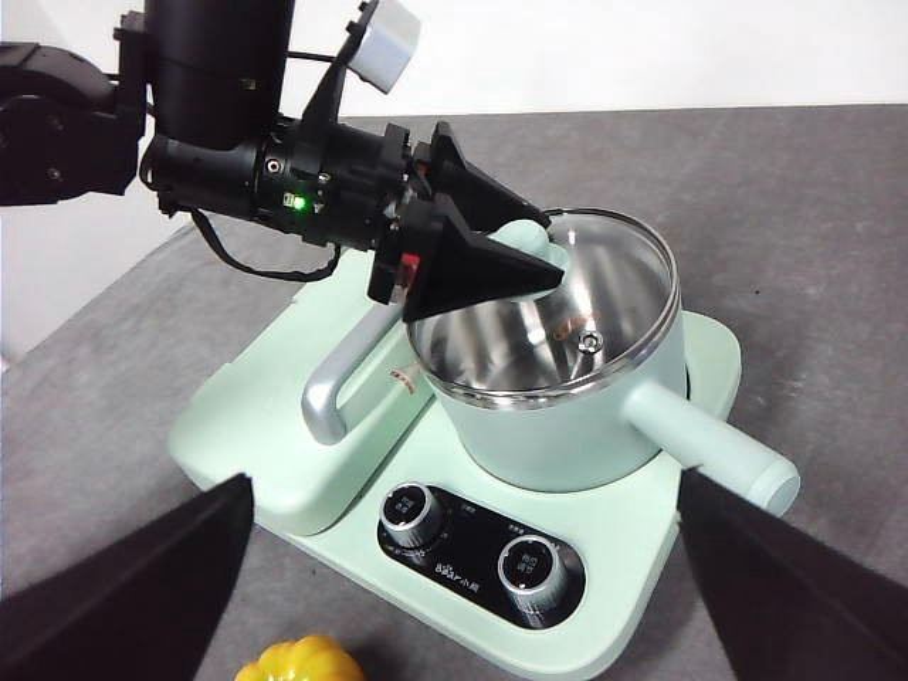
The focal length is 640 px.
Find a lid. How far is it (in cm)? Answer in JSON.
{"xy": [626, 304], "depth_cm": 37.0}
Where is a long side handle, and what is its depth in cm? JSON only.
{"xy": [739, 461], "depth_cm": 28.0}
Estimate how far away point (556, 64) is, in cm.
79.4
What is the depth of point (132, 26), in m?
0.27
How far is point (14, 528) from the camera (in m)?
0.58
